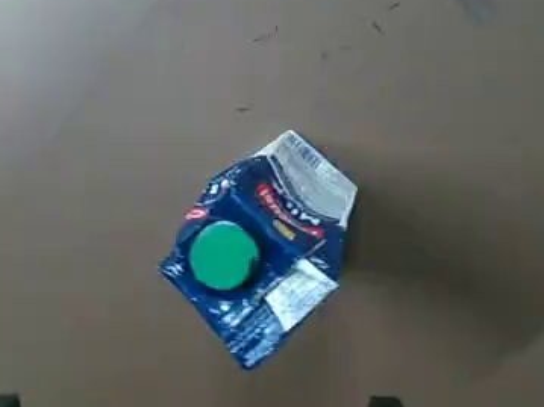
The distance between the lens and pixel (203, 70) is 0.462 m.
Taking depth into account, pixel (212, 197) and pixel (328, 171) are 0.159 m apart.
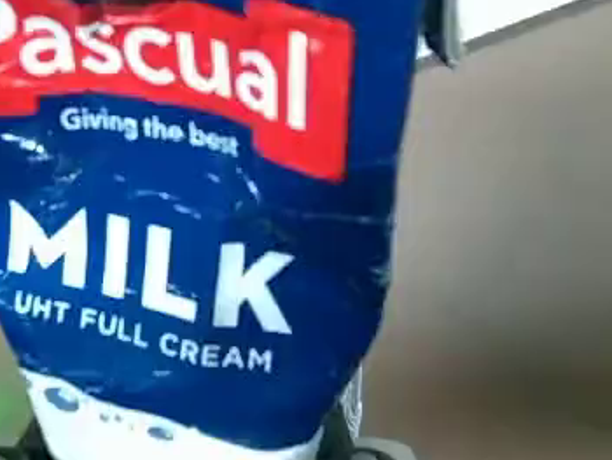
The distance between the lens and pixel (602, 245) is 0.348 m.
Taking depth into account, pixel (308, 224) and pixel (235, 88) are 0.020 m apart.
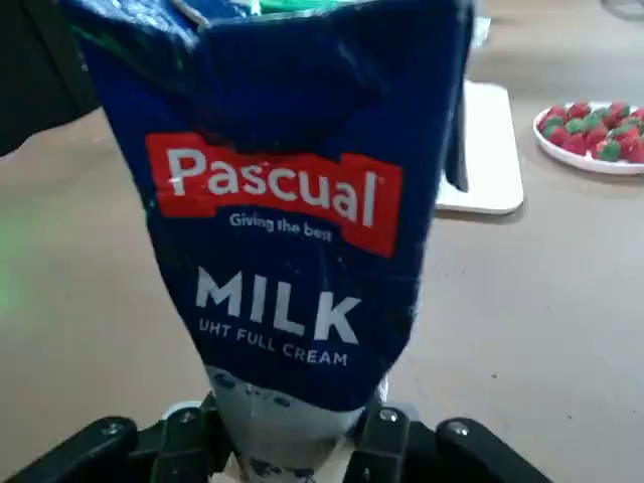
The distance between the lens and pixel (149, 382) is 0.337 m.
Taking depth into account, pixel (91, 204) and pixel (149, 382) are 0.331 m apart.
